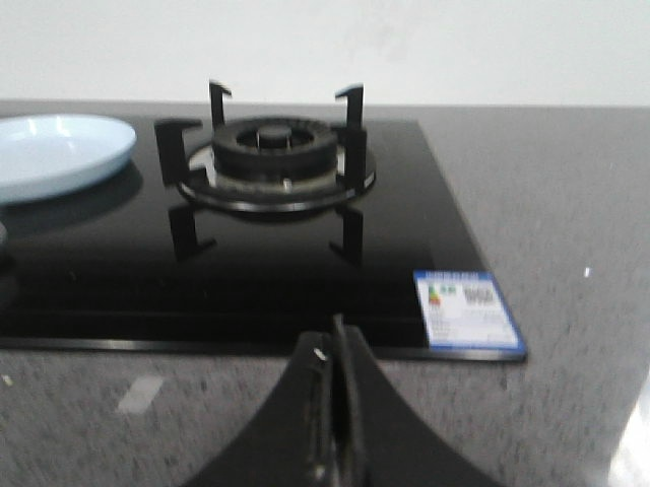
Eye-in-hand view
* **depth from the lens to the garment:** No garment visible
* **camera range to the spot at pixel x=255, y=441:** 7.1 cm
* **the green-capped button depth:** No green-capped button visible
